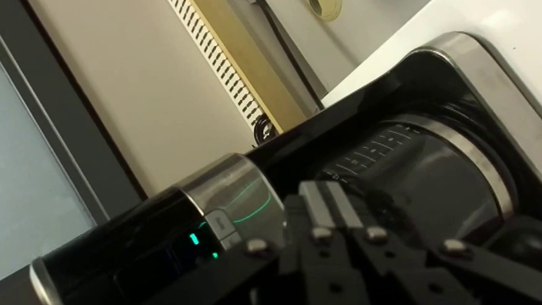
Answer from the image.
which one is more distant the point at column 471, row 43 or the point at column 55, row 48
point at column 55, row 48
checking depth order, the point at column 129, row 14 or the point at column 220, row 205 nearer the camera?
point at column 220, row 205
How far off is the point at column 220, row 205 from the point at column 354, row 104? Answer in centimetres. Just the number.
17.9
The point at column 354, row 104: less than 20 cm from camera?
No
Depth of the point at column 96, row 193 from the viewer? Answer in centimetres. Just the number.
64.7
What's the spatial distance between the point at column 129, row 14 and the point at column 253, row 116? Answer in centimetres. Just the number.
27.2
What distance is the point at column 253, row 116 from the camera at? Answer in centimetres. Just the number.
71.2
what's the real distance the point at column 55, row 48 to the point at column 471, row 43
Answer in centimetres. Just the number.
60.2
